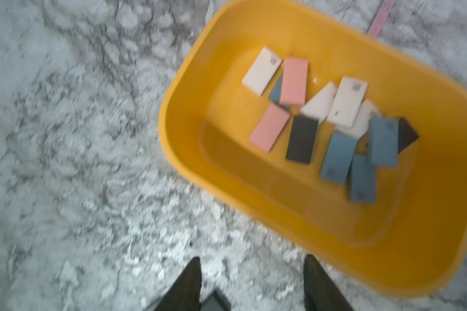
Along the image's vertical axis, the pink rectangular rubber eraser at pixel (x=275, y=118) is displaced from the shallow yellow plastic storage box at pixel (x=396, y=242) in this direction: up.
The vertical direction in the picture that takes the blue-grey eraser at pixel (x=341, y=149) to the white eraser at pixel (x=257, y=78) is up.
To reach the shallow yellow plastic storage box at pixel (x=396, y=242), the white eraser at pixel (x=257, y=78) would have to move horizontally in the image, toward the right.
